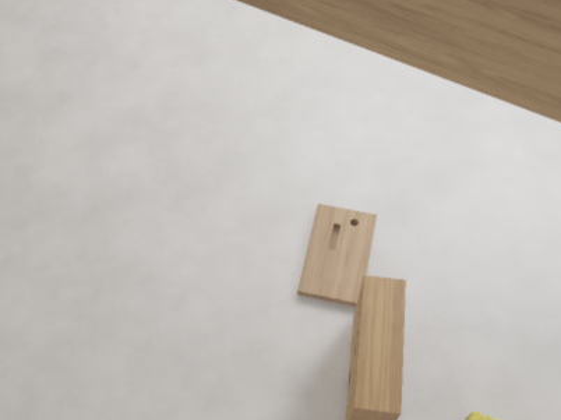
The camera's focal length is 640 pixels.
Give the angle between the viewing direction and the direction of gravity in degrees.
approximately 31°
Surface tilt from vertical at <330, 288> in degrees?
approximately 90°
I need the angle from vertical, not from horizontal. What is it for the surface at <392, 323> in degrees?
approximately 90°
